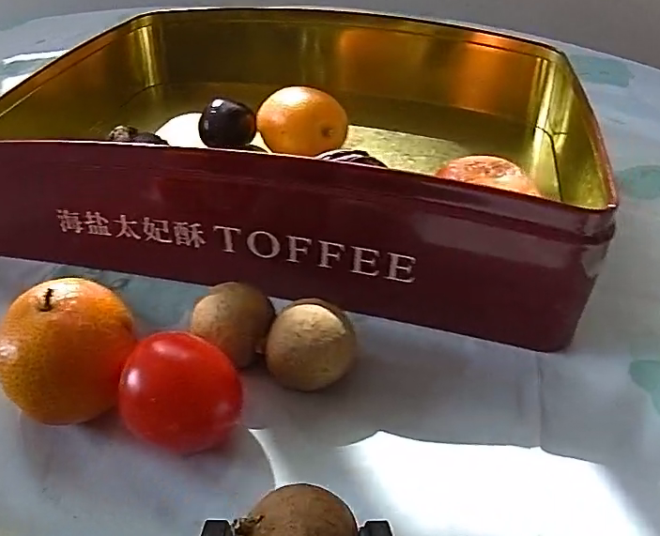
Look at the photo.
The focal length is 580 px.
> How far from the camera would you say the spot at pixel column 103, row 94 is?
I'd estimate 292 mm.
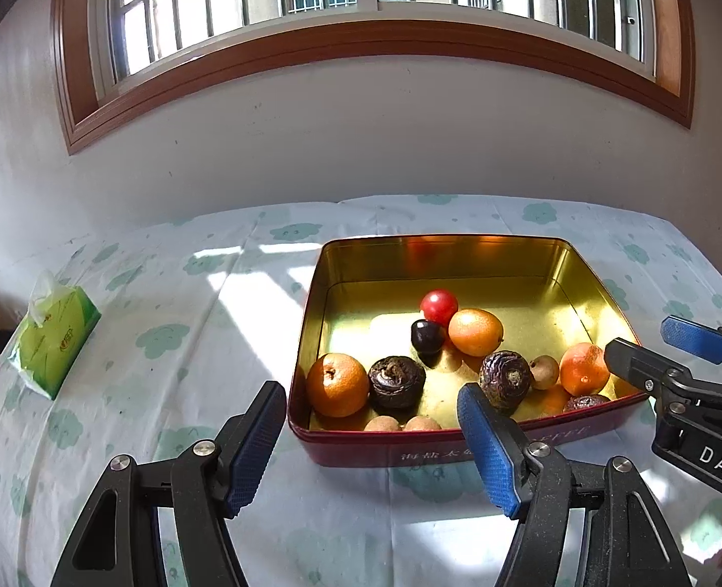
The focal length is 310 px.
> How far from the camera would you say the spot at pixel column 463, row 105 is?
I'd estimate 448 mm.
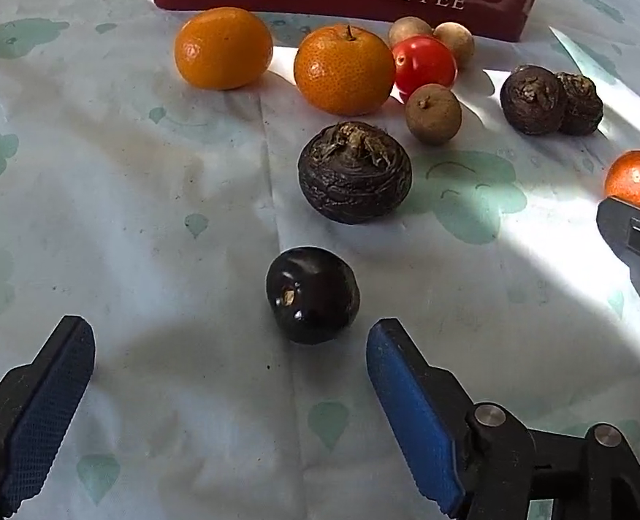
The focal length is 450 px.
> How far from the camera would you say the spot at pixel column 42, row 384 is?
I'd estimate 77 mm.
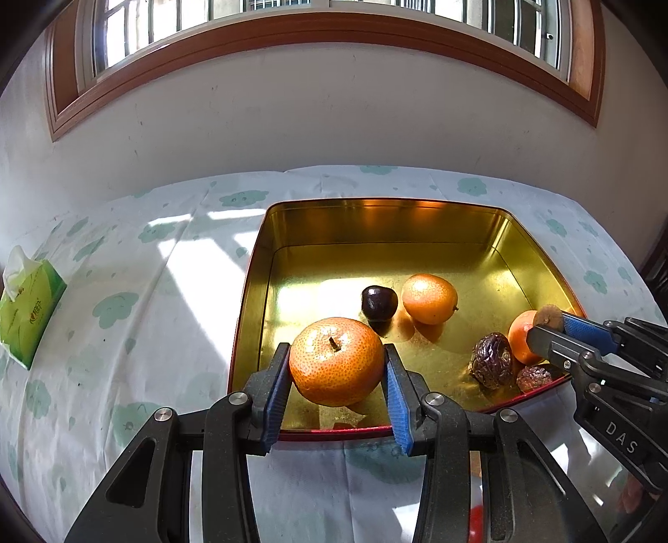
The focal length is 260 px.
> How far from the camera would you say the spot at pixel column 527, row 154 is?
I'd estimate 448 mm.
